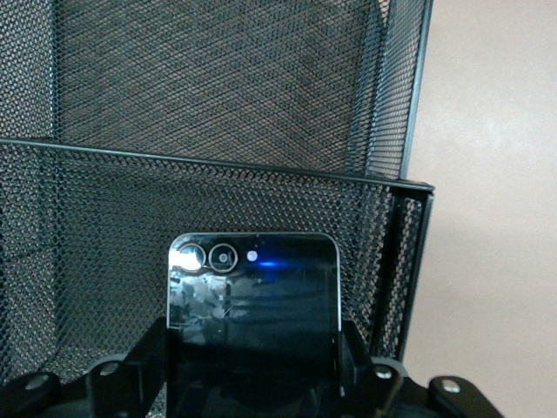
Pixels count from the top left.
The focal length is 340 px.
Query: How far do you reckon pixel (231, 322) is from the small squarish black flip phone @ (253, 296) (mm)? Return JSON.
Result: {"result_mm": 14}
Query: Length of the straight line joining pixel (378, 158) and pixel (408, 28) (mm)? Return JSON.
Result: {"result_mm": 72}
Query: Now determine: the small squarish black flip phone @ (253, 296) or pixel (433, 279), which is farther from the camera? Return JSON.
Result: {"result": "pixel (433, 279)"}
